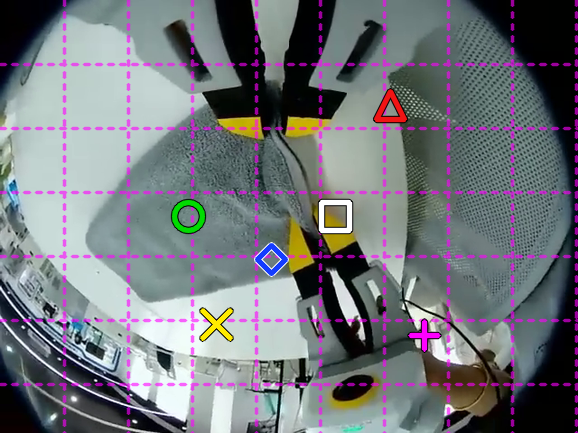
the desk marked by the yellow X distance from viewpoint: 37 cm.
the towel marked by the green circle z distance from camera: 17 cm.
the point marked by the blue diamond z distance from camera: 20 cm.
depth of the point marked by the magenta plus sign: 277 cm.
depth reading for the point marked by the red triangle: 11 cm.
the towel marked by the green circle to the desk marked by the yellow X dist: 32 cm.
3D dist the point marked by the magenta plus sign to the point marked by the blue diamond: 482 cm.
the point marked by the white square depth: 18 cm.
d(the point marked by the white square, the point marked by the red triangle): 11 cm.
